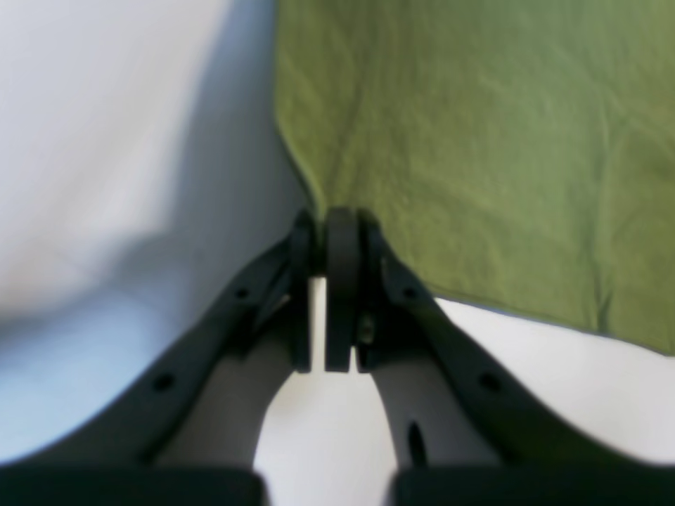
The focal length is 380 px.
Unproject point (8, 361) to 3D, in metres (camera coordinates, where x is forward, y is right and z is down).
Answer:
(0.103, -0.091, 0.030)

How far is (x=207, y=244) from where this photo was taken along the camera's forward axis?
128mm

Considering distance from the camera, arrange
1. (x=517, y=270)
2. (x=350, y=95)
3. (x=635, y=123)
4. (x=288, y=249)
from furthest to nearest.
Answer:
(x=635, y=123)
(x=517, y=270)
(x=350, y=95)
(x=288, y=249)

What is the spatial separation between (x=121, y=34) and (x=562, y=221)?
22.5cm

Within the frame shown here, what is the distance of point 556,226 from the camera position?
21.6 centimetres

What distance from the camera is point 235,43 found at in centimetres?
13.1

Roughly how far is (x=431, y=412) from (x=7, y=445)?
11.6cm

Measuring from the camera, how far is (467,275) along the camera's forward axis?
0.614ft

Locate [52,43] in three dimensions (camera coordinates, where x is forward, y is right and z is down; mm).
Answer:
(106, -81, -59)

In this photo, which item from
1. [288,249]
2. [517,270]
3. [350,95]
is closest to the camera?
[288,249]

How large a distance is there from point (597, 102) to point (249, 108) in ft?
0.719

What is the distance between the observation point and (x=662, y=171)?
278 mm

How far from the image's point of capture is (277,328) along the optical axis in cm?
9.0

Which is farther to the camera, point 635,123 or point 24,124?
point 635,123

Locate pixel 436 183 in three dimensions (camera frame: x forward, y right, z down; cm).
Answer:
(17.7, 4.6, -3.2)

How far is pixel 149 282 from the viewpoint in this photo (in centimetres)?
12.0

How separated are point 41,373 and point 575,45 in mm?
296

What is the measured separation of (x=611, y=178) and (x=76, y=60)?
0.286 meters

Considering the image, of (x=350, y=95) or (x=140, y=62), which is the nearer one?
(x=140, y=62)

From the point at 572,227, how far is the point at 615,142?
0.074m

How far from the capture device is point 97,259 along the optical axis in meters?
0.113

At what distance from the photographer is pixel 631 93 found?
0.255 meters
